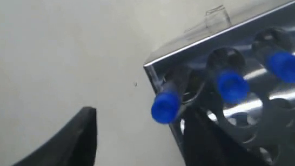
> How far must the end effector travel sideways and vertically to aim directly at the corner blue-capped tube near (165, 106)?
1.0 cm right, 1.4 cm up
